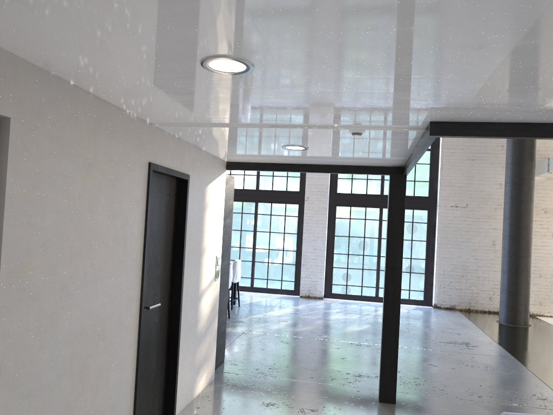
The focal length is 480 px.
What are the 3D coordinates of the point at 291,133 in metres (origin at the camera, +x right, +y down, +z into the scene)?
(0.10, -0.57, 3.37)

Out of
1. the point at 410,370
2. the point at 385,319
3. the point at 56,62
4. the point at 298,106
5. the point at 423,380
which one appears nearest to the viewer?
the point at 56,62

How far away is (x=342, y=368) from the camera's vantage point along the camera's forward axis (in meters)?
5.66

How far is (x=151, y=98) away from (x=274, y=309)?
7.29 meters

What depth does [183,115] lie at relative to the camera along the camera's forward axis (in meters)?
2.99

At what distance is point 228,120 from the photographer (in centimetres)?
304

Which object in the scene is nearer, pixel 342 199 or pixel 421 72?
pixel 421 72

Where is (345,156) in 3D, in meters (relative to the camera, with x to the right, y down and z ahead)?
(0.62, -0.52, 4.30)

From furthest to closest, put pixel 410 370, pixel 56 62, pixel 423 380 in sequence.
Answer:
pixel 410 370 > pixel 423 380 > pixel 56 62

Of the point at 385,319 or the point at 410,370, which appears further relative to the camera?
the point at 410,370

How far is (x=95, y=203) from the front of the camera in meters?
2.66

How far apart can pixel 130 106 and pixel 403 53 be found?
1.70m

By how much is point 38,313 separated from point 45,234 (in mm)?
367

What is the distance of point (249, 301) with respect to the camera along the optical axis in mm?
10201

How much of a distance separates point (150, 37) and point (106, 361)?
6.42 ft

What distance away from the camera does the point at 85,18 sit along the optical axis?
1601 millimetres

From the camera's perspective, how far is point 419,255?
11104 mm

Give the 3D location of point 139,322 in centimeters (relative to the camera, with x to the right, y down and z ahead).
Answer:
(-93, 73, 324)

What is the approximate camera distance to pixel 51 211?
2.28 meters

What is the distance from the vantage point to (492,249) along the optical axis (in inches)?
414

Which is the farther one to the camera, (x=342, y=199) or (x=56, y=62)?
(x=342, y=199)

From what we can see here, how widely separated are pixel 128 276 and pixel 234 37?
1891 mm

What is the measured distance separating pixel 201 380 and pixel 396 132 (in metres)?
3.01
